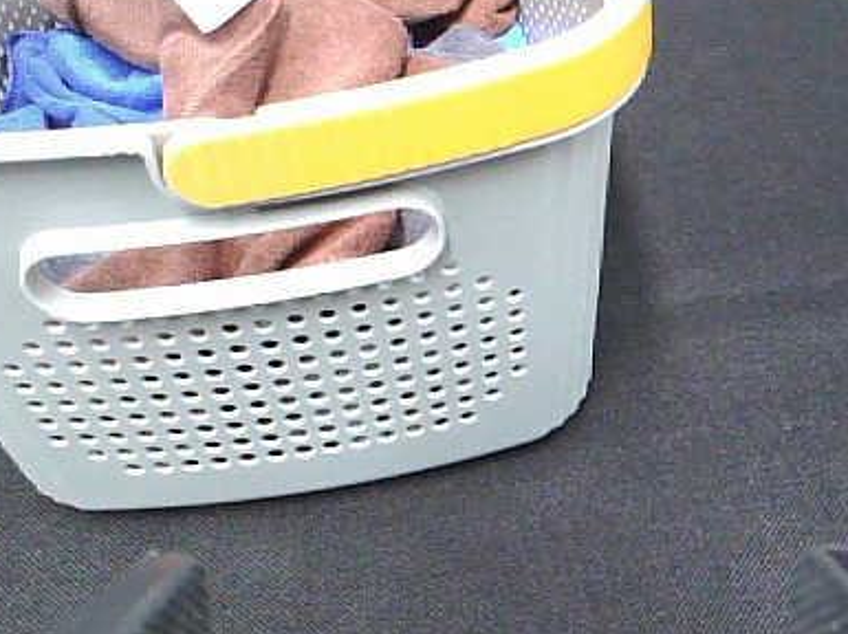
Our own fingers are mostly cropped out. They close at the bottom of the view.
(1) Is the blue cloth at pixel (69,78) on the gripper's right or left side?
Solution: Left, judging by the image.
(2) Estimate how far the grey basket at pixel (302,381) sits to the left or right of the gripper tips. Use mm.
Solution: 61 mm left or so.
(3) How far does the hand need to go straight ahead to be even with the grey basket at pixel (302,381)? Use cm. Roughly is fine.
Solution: 24 cm from the fingertips.
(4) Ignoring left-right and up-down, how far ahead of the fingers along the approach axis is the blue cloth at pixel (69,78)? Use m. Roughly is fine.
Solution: 0.39 m or so.
